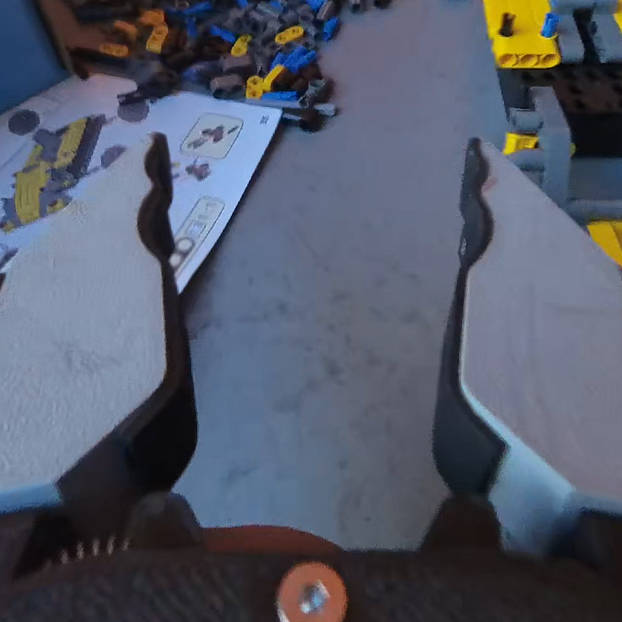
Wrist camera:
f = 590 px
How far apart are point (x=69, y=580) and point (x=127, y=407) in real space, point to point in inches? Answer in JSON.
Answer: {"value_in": 0.8}
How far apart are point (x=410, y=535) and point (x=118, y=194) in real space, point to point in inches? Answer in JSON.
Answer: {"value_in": 4.7}
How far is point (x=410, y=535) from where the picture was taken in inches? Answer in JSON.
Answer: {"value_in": 6.7}
